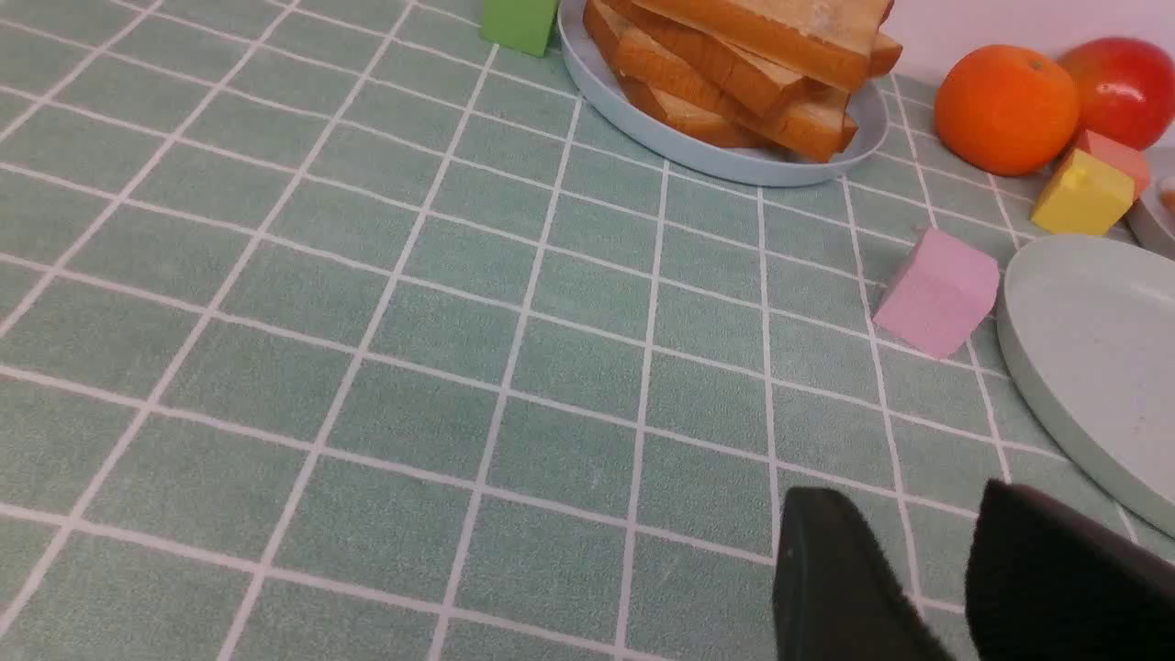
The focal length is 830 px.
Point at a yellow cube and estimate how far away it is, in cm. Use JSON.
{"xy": [1087, 198], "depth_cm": 44.4}
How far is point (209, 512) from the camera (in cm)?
22.2
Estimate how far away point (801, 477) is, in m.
0.28
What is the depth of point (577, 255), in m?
0.34
